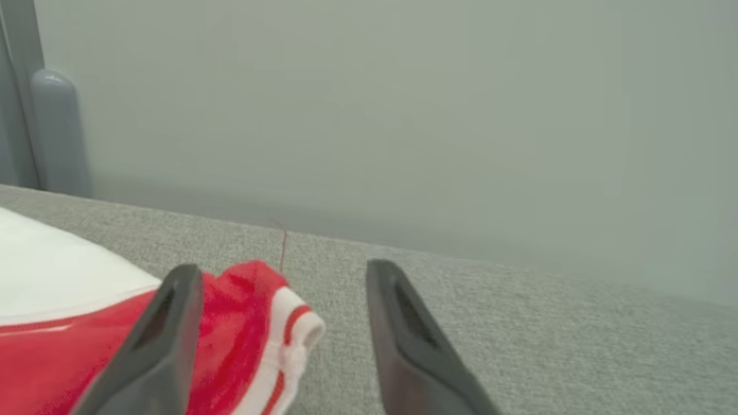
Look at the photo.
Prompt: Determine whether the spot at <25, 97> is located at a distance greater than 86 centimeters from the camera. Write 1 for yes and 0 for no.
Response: 0

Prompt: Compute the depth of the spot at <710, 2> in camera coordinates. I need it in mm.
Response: 439 millimeters

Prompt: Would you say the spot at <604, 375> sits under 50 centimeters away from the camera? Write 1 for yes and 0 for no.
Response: 1

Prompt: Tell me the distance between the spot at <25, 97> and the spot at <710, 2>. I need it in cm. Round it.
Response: 56 centimeters

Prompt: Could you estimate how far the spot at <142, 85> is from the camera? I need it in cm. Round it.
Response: 43 centimeters

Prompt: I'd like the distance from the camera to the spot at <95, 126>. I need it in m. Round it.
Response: 0.46 meters

